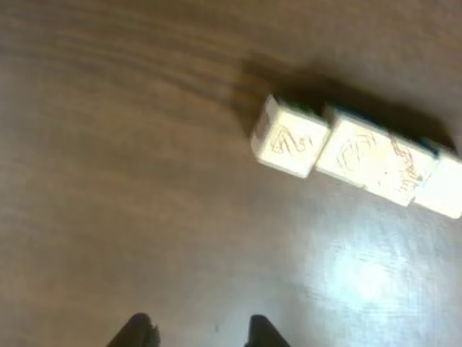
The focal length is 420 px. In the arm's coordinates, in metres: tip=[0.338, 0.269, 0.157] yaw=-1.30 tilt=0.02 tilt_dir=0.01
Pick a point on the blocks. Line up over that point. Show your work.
Blocks: at (370, 161)
Where the gripper would land: (197, 129)
Gap right in the picture ~ 0.092 m
Gap up in the picture ~ -0.007 m
Picture right, in the arm's axes = (cos(yaw), sin(yaw)) = (cos(-1.30), sin(-1.30)) = (0.267, -0.964)
Picture up, in the arm's axes = (-sin(yaw), cos(yaw)) = (0.964, 0.267)
Move = gap right * picture right + gap up * picture up = 0.092 * (0.267, -0.964) + (-0.007) * (0.964, 0.267) = (0.018, -0.091) m
Target = tip + move = (0.338, 0.269) + (0.018, -0.091) = (0.356, 0.178) m
Length of the move = sqrt(0.018**2 + (-0.091)**2) = 0.093 m
Lined up before the move (within 0.02 m)? 0.093 >= 0.02, so no
